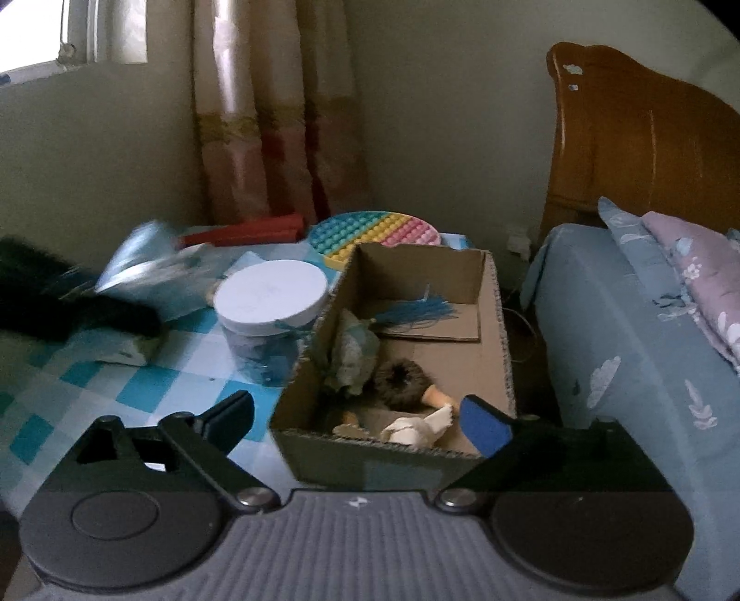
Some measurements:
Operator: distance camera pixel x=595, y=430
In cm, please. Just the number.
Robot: 8.3
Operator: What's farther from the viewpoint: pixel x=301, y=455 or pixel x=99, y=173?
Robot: pixel x=99, y=173
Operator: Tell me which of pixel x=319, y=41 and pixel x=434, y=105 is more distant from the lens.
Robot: pixel x=434, y=105
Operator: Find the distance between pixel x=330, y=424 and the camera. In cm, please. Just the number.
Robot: 24.2
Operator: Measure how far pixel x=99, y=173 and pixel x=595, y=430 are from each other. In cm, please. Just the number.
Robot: 62.6
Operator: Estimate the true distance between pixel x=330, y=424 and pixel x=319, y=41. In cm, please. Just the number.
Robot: 83.1
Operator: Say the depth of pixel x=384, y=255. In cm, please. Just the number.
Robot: 33.5
